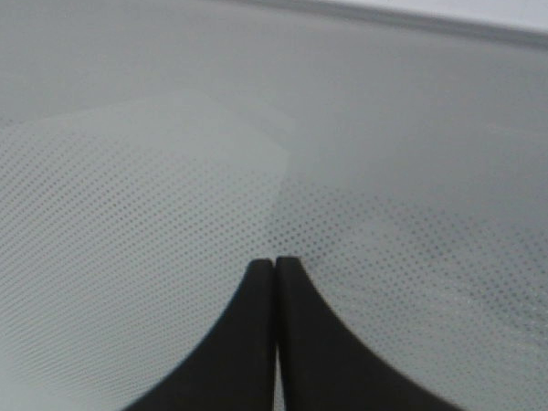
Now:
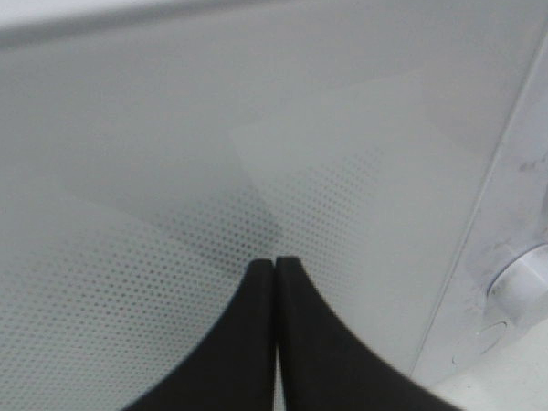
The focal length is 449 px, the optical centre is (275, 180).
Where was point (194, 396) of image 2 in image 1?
on the gripper
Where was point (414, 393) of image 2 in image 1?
on the gripper
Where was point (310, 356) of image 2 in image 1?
on the gripper
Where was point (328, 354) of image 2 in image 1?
on the gripper
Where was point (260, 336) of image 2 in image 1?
on the gripper
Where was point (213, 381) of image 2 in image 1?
on the gripper
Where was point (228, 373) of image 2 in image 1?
on the gripper
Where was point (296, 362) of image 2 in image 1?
on the gripper
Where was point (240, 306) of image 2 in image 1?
on the gripper
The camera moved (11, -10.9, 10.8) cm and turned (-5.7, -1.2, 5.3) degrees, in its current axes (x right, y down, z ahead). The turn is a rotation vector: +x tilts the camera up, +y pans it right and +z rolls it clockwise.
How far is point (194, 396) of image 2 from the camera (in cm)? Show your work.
Same point in image 1: it moves with the camera, so can't triangulate
Estimated depth ≈ 6.3 cm
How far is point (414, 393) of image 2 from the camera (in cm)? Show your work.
Same point in image 1: it moves with the camera, so can't triangulate
Estimated depth ≈ 6.2 cm
